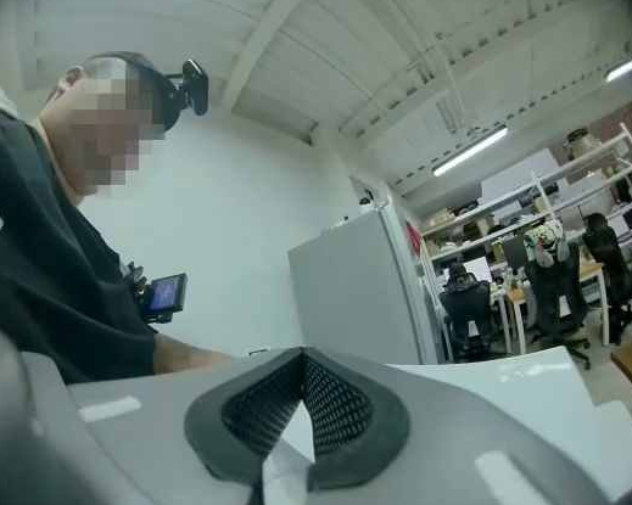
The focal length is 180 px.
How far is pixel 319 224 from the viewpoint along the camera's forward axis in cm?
133.2

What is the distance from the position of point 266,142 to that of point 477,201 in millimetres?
3847

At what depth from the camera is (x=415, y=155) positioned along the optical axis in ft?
7.776

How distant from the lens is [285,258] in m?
1.034

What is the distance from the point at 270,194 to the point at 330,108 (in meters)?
1.125

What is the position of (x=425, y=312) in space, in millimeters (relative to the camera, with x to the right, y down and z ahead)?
(334, 178, 503)

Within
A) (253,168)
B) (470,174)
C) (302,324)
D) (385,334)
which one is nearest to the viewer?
(385,334)

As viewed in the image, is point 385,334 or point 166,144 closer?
point 385,334

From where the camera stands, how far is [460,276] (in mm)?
1481

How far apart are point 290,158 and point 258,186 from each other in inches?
19.25

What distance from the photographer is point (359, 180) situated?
5.002 feet

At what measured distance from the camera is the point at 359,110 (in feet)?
5.138

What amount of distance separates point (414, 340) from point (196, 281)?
856 millimetres

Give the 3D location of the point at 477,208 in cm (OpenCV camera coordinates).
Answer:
(218.2, -61.6, 203.8)

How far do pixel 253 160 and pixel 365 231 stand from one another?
94.8cm

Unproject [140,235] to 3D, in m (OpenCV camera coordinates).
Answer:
(-0.733, -0.082, 0.598)

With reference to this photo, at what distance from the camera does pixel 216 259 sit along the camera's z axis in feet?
2.571

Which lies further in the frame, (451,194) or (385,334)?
(451,194)

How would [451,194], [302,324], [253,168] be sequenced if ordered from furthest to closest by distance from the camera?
1. [451,194]
2. [253,168]
3. [302,324]

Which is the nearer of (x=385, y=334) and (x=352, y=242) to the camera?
(x=385, y=334)

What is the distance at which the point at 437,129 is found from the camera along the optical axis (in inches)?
74.58

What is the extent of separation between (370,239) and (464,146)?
3.047m

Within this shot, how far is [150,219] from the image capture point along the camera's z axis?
642mm
